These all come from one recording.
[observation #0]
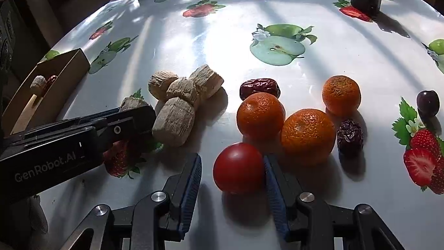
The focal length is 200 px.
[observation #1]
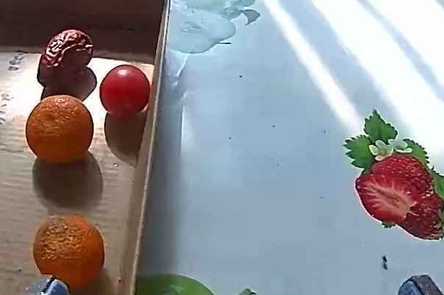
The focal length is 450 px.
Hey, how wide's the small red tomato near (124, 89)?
roughly 2.8 centimetres
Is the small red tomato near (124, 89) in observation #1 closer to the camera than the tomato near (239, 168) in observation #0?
nope
